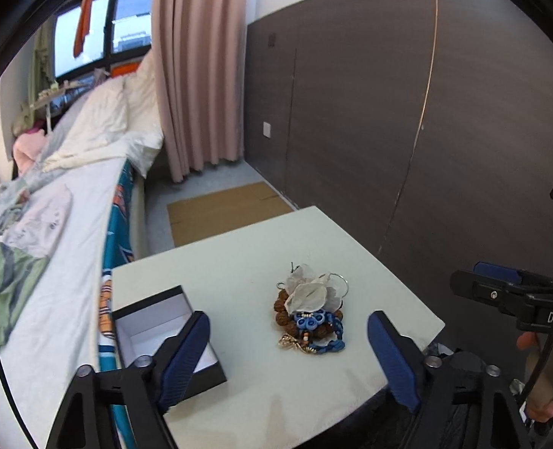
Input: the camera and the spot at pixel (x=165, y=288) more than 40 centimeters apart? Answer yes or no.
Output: no
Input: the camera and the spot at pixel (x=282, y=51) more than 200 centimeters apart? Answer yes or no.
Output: no
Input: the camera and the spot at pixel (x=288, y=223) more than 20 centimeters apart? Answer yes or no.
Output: yes
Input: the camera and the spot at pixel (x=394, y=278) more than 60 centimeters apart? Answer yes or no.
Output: no
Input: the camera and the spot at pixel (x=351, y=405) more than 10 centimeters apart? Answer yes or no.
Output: yes
